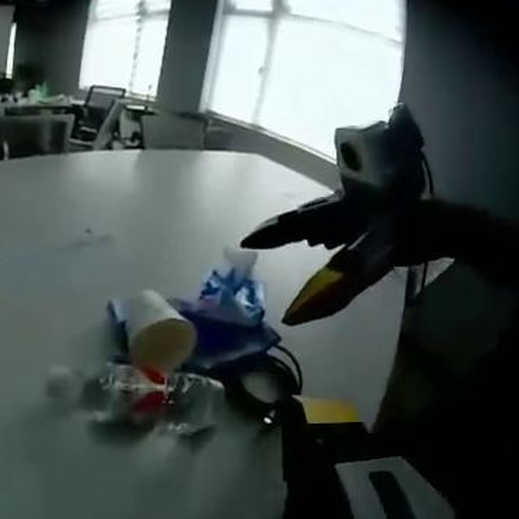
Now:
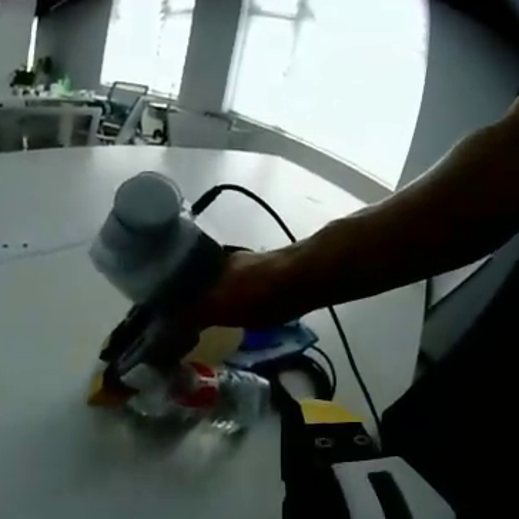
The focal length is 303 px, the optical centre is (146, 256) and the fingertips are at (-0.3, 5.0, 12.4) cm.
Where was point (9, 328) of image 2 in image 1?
out of view
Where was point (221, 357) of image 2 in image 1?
[176, 360]
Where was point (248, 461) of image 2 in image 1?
[211, 462]
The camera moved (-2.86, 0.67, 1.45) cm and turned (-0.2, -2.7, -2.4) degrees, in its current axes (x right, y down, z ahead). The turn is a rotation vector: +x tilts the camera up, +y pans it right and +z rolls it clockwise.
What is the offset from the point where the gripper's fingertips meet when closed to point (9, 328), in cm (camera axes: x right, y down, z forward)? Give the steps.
In image 1: out of view, so can't triangulate
Depth ≈ 32.5 cm
Right of the camera ≈ -16.2 cm
Down from the camera ≈ 8.5 cm
Offset = (right, down, depth) − fingertips = (-16.2, 8.5, 32.5) − (-0.3, 5.0, 12.4) = (-15.9, 3.5, 20.1) cm
Between the fingers? no
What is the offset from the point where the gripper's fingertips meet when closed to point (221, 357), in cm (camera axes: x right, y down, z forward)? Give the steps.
In image 1: (176, 360)
Lens distortion: too large to triangulate
Depth ≈ 29.1 cm
Right of the camera ≈ 7.7 cm
Down from the camera ≈ 10.3 cm
Offset = (right, down, depth) − fingertips = (7.7, 10.3, 29.1) − (-0.3, 5.0, 12.4) = (8.0, 5.3, 16.7) cm
Between the fingers? no
